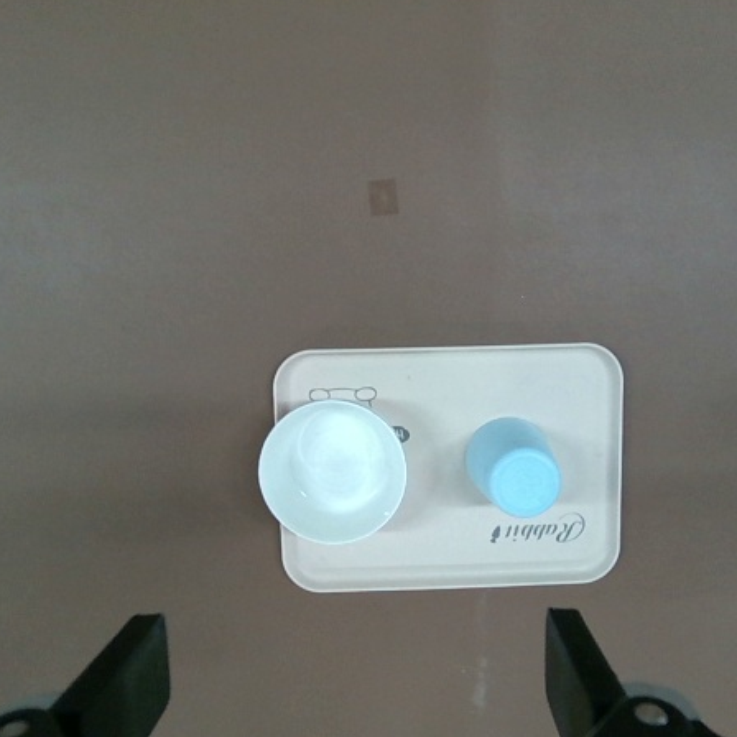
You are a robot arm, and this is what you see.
Q: Which side of the gripper jaws is the light blue matte tumbler at <514, 471> on in the image, right or left?
A: right
Q: The spot occupied by the light blue matte tumbler at <514, 471> is where the white bowl at <331, 459> needs to end up; what move in the camera's left/right, up/down and forward/back directions gets it there? (in metres)
A: 0.147m to the right / 0.001m down / 0.062m back
